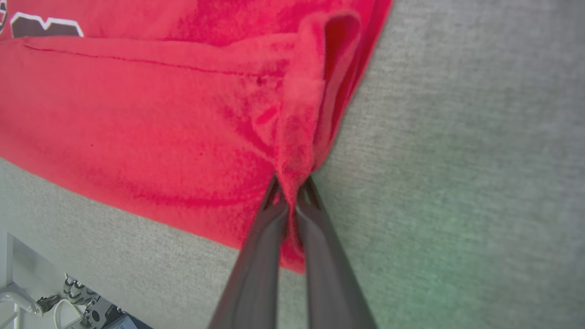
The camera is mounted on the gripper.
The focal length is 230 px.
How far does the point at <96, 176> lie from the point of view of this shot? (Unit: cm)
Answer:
Estimated at 12.3 centimetres.
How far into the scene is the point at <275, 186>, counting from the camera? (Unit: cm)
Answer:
Maybe 8.5 centimetres.
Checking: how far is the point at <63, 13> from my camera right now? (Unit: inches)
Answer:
Its depth is about 4.5 inches.
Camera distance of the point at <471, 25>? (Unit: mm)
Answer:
Somewhere near 67 millimetres.
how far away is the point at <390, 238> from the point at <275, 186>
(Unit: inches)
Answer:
Straight line: 1.8 inches.
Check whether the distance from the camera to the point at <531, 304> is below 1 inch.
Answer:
Nope.
